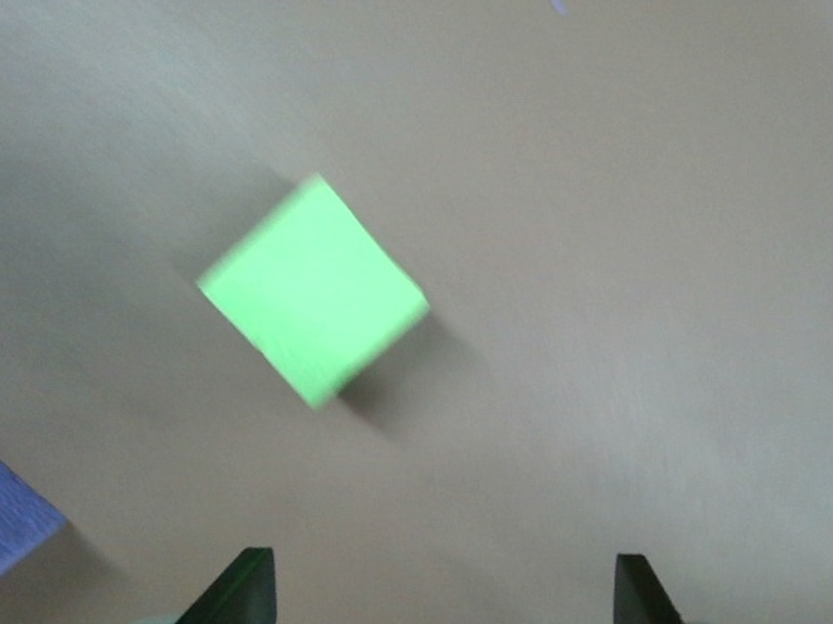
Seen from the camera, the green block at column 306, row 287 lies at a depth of 210 mm.
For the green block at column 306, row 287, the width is 58 mm.
